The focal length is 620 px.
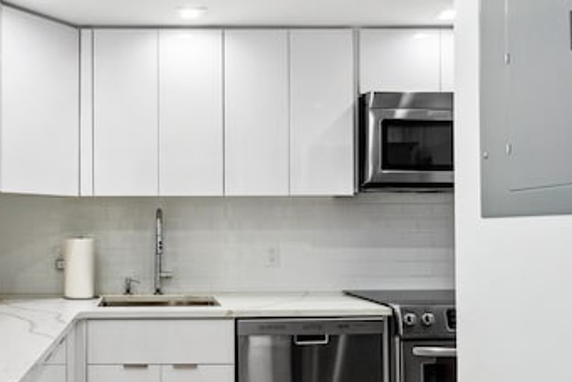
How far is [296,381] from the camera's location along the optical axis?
8.90ft

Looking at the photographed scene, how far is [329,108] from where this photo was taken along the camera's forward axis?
3.21 metres

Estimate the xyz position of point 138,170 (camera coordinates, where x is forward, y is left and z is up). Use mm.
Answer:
(3014, 728, 104)

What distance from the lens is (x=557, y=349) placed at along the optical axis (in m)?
1.00

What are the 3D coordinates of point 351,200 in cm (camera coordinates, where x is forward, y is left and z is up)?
(351, -35, -6)

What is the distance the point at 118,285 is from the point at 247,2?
5.13ft

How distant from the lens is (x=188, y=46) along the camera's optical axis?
10.2 ft

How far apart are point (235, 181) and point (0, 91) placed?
117cm

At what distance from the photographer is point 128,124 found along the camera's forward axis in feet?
9.91

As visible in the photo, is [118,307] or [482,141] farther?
[118,307]

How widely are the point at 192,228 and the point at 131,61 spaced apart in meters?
0.92

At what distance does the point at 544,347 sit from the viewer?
1.03 metres

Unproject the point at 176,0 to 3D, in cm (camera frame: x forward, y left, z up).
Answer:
(280, 49, 84)

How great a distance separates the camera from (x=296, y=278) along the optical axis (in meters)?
3.41

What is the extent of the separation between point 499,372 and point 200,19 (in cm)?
236

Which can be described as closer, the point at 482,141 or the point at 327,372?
the point at 482,141

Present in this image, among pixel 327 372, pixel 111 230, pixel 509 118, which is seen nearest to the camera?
pixel 509 118

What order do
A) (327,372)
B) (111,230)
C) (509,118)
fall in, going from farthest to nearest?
1. (111,230)
2. (327,372)
3. (509,118)

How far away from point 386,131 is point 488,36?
192cm

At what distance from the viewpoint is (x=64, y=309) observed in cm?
262

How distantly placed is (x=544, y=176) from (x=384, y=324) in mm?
1895

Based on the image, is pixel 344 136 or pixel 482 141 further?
pixel 344 136

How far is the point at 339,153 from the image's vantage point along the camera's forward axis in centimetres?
320
